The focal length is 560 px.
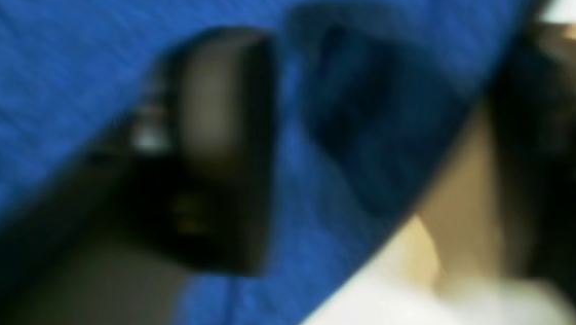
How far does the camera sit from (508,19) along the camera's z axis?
9.4 cm

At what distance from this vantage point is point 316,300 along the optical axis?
0.163 meters

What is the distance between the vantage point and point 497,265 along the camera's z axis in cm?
12.8

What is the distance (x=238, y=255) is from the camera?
3.99 inches

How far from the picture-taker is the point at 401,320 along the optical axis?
154mm

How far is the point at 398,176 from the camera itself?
123mm

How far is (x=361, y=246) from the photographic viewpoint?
14.1 cm

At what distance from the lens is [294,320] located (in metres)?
0.175

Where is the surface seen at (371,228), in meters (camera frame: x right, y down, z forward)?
(0.020, 0.016, 0.136)

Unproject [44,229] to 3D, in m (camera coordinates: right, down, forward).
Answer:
(-0.029, 0.008, 0.074)

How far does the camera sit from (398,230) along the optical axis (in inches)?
5.28
